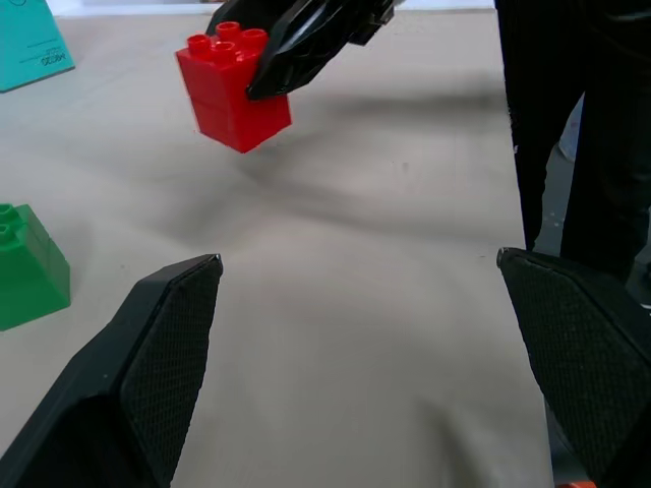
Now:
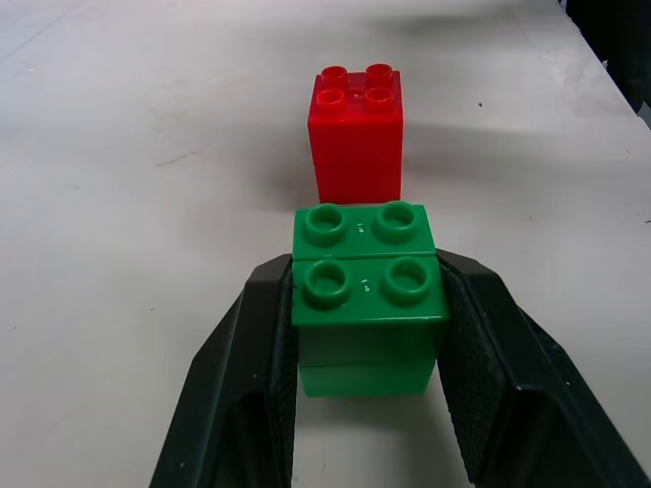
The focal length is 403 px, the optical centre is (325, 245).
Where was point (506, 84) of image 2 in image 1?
[434, 161]
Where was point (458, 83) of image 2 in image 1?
[398, 156]
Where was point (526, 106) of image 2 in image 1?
[441, 179]
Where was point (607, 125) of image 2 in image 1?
[496, 200]
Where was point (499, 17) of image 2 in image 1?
[456, 111]
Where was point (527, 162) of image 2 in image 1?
[420, 218]
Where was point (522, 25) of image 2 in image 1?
[471, 119]
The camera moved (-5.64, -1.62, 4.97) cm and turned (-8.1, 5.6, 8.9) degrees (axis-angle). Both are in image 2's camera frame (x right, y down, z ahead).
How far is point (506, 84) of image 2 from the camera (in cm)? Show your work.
In image 1: (434, 161)
Lens distortion: small
With the camera's turn undone = (434, 161) rotated by (8.1, -5.6, -8.9) degrees = (378, 88)
Parallax in x = 378 - 506 = -128 px
Pixels from centre = 378 - 325 = 53 px
Depth = (focal length · move right - pixels from centre · move ahead) / parallax = (403 · (-5.64) - 53 · 4.97) / (-128) = (-2272.92 - 263.41) / (-128) = -2536.33 / (-128) = 19.8 cm
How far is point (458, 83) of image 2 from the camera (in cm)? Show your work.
In image 1: (398, 156)
Lens distortion: small
With the camera's turn undone = (398, 156) rotated by (8.1, -5.6, -8.9) degrees = (341, 88)
Parallax in x = 341 - 458 = -117 px
Pixels from centre = 341 - 325 = 16 px
Depth = (focal length · move right - pixels from centre · move ahead) / parallax = (403 · (-5.64) - 16 · 4.97) / (-117) = (-2272.92 - 79.52) / (-117) = -2352.44 / (-117) = 20.1 cm
